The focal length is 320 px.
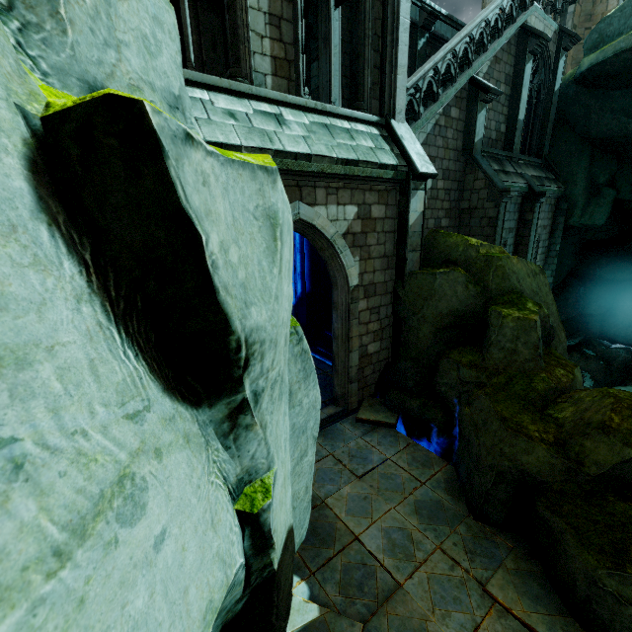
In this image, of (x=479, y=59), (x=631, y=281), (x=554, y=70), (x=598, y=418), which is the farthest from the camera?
(x=631, y=281)

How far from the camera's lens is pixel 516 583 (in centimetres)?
458

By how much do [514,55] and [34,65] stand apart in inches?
670

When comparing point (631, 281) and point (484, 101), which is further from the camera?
point (631, 281)

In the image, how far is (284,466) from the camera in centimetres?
227

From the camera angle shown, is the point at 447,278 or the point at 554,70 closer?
the point at 447,278

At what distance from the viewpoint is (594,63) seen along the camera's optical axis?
1192 cm

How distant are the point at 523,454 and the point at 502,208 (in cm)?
921

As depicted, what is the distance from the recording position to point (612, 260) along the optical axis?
1941cm

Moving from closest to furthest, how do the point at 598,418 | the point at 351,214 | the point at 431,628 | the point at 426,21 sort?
the point at 431,628 → the point at 598,418 → the point at 351,214 → the point at 426,21

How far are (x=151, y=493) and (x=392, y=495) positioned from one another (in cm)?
617

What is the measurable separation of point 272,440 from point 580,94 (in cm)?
1937

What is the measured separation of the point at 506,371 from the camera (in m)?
6.41

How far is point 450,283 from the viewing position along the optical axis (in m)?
7.99

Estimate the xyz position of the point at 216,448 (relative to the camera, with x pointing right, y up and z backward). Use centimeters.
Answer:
(-51, -68, -162)

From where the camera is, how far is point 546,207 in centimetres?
1492

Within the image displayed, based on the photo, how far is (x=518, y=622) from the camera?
165 inches

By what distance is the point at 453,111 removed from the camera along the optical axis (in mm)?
10906

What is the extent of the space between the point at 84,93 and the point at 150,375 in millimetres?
1274

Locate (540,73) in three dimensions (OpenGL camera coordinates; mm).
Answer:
(9831, 10609, -13828)

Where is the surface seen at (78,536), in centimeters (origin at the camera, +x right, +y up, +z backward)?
(-65, -60, -86)

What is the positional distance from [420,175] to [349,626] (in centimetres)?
852

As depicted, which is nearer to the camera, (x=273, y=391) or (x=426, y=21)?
(x=273, y=391)
